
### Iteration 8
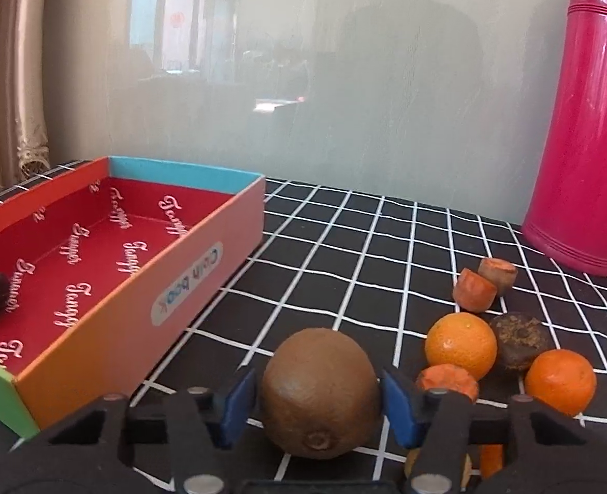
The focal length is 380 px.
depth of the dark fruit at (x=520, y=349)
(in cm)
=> 18.3
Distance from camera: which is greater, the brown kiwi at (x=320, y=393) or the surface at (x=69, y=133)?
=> surface at (x=69, y=133)
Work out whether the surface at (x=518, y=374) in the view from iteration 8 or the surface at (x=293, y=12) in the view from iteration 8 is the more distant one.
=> surface at (x=293, y=12) in the view from iteration 8

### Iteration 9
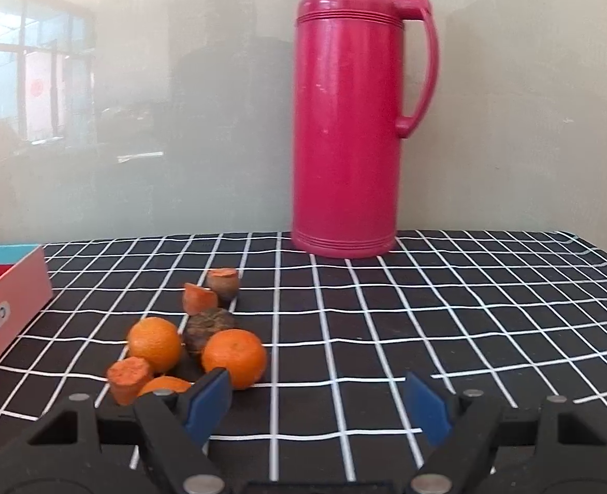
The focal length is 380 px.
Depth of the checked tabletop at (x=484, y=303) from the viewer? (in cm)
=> 33.2
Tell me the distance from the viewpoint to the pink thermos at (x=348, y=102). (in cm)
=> 38.9
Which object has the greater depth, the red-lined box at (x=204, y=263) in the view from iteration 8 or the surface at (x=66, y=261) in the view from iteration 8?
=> surface at (x=66, y=261) in the view from iteration 8

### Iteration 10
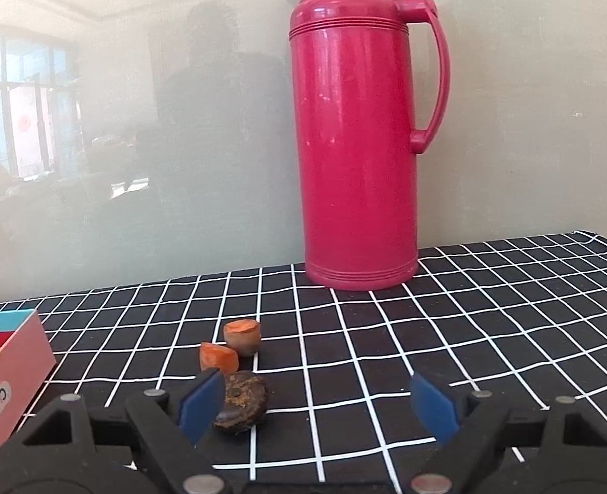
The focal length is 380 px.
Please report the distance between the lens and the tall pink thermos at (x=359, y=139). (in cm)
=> 36.1
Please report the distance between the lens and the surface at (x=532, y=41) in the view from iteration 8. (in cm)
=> 35.3

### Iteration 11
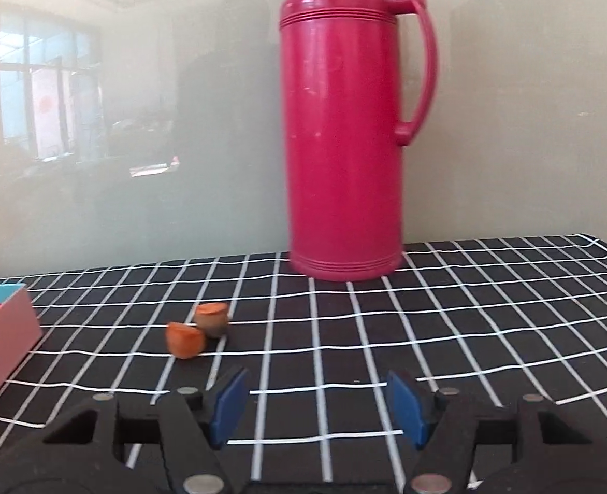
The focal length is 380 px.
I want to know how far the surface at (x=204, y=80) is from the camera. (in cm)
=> 44.8
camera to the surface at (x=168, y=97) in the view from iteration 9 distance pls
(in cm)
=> 48.1
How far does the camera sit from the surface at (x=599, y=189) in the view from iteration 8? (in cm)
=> 29.8
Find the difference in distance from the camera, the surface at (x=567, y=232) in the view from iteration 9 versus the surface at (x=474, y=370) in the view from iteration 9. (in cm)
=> 29.4
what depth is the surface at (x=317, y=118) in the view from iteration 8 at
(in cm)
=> 47.4
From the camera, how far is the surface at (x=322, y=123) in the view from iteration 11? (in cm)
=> 36.5
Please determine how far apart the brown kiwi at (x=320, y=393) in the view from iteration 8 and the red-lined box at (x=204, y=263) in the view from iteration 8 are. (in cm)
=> 12.5
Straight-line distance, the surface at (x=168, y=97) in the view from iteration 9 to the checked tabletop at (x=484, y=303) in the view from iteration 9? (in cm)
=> 46.3
